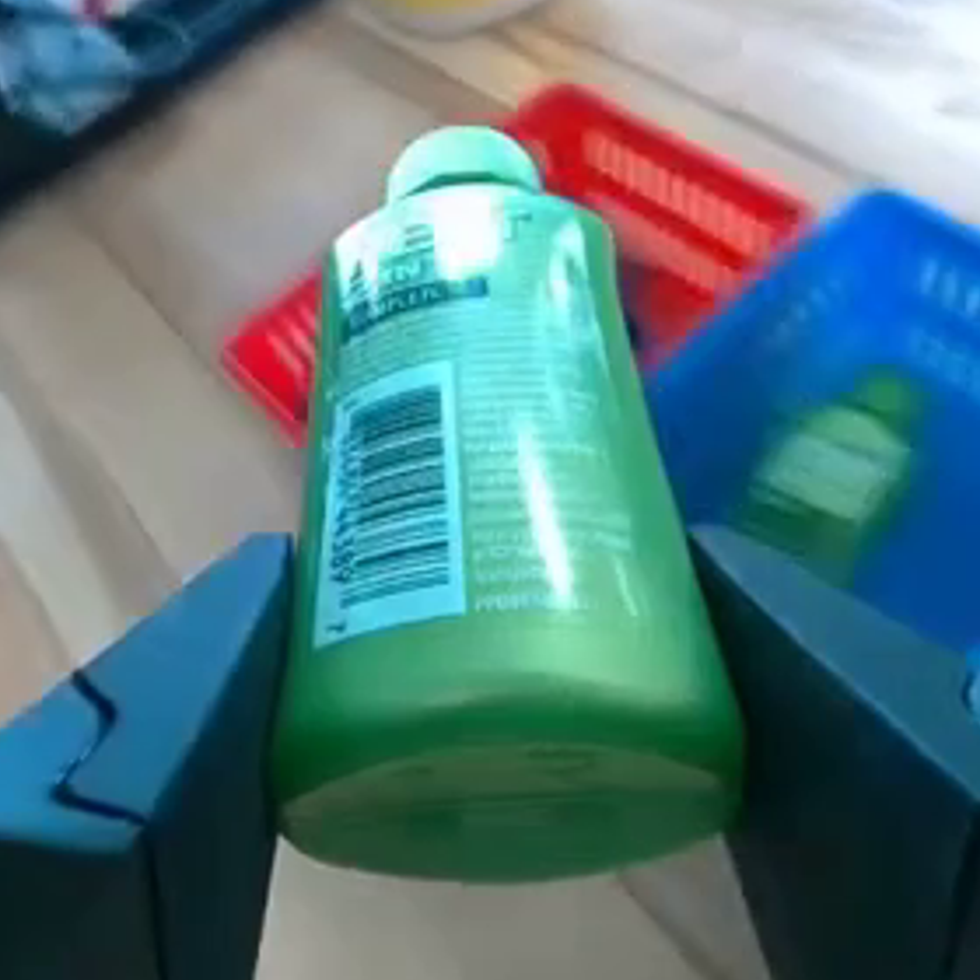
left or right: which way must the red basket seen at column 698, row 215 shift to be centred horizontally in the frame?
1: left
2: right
1
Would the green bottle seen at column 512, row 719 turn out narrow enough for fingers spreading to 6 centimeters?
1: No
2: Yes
2
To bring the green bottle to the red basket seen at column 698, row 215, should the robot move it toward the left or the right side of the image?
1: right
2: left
1
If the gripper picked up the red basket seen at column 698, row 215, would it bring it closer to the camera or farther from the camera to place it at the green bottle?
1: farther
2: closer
2
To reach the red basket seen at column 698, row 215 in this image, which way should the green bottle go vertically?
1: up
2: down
1
